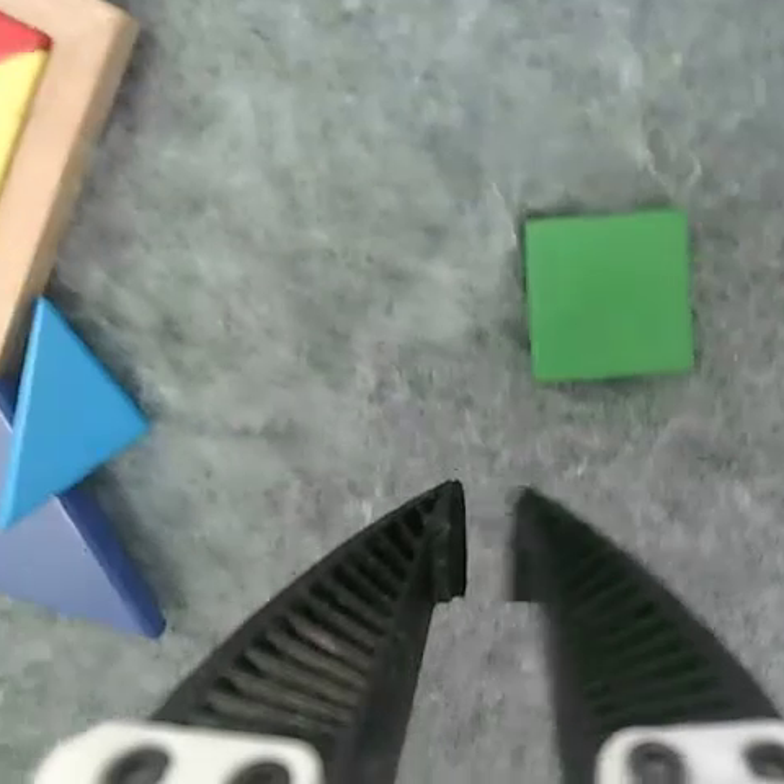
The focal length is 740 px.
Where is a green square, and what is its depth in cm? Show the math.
Pixel: (610, 293)
Edge pixels: (526, 300), (691, 290)
Apparent size = √((691 - 526)² + (300 - 290)²) = 165 px
Physical size ≈ 3.7 cm
Distance = focal length × physical size / apparent size = 740 × 3.7 / 165 = 16.6 cm
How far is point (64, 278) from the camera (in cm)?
16.0
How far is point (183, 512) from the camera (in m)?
0.174
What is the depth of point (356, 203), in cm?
16.1
